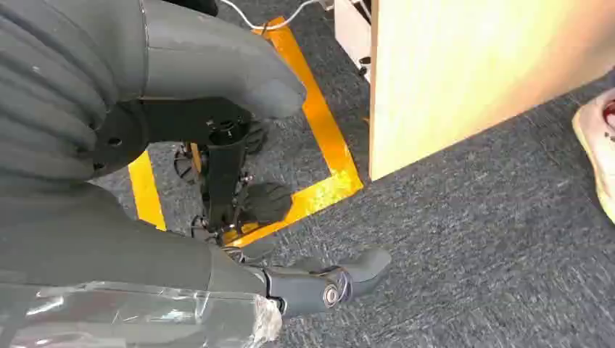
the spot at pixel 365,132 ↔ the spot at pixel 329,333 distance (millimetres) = 476
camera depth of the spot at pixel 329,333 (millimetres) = 640
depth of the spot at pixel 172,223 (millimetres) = 800
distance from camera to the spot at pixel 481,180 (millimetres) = 707
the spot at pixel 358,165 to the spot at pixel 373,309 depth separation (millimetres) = 125
